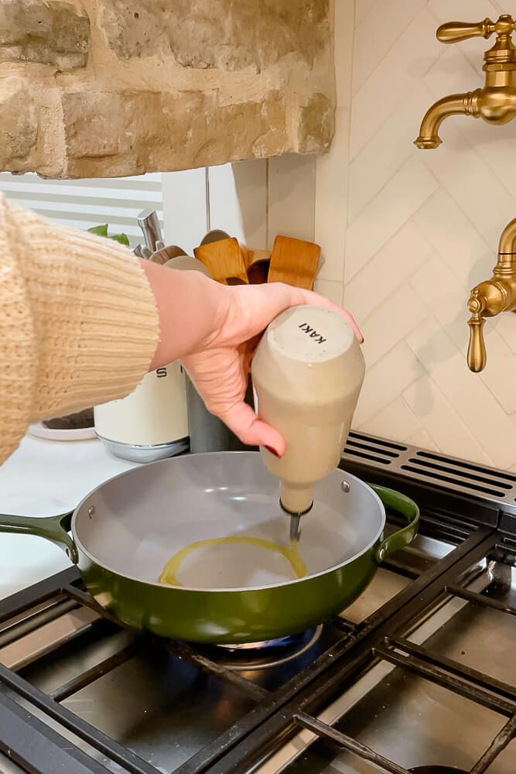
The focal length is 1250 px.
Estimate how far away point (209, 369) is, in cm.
112.4
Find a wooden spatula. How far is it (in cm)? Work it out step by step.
Position in the image: (294, 261)
Endpoints: (272, 247), (315, 275)
Size in the image = sqrt((315 - 272)**2 + (275 - 247)**2) = 51 px
Physical size ~ 6.4 cm
Distance from the camera = focal length * physical size / size in the image = 1250 * 6.4 / 51 = 156.9 cm
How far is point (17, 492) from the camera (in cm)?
150.3
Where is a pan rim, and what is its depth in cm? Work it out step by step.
Position in the image: (230, 588)
Endpoints: (73, 535), (374, 542)
Size in the image = sqrt((374 - 73)**2 + (542 - 535)**2) = 301 px
Physical size ~ 28.5 cm
Distance from the camera = focal length * physical size / size in the image = 1250 * 28.5 / 301 = 118.4 cm
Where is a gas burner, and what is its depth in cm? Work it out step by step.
Position in the image: (264, 652)
Endpoints: (213, 660), (319, 636)
Size in the image = sqrt((319 - 213)**2 + (660 - 636)**2) = 109 px
Physical size ~ 10.6 cm
Distance from the camera = focal length * physical size / size in the image = 1250 * 10.6 / 109 = 121.6 cm
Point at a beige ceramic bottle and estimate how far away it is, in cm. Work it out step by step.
Position in the image: (307, 395)
Endpoints: (295, 532), (313, 307)
Size in the image = sqrt((313 - 295)**2 + (532 - 307)**2) = 226 px
Physical size ~ 19.6 cm
Distance from the camera = focal length * physical size / size in the image = 1250 * 19.6 / 226 = 108.4 cm
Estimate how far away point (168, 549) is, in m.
1.324
